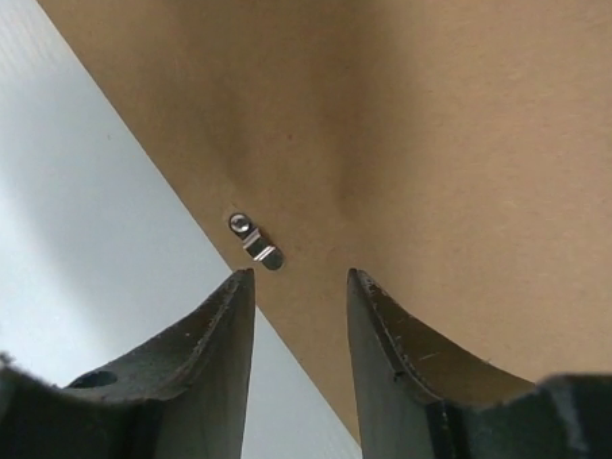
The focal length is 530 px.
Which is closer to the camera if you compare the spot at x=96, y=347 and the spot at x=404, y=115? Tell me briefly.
The spot at x=404, y=115, I think.
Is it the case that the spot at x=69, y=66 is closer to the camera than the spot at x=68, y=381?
Yes
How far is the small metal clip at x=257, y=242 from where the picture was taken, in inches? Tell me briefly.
Looks like 7.4 inches.
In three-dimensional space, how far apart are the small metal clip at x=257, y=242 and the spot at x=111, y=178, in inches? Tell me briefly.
Roughly 2.3 inches.
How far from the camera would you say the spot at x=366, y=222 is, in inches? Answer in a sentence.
Its depth is about 7.0 inches.
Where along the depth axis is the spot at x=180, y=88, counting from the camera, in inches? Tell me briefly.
About 6.8 inches from the camera.
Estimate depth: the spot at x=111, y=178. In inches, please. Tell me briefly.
7.6 inches, roughly.
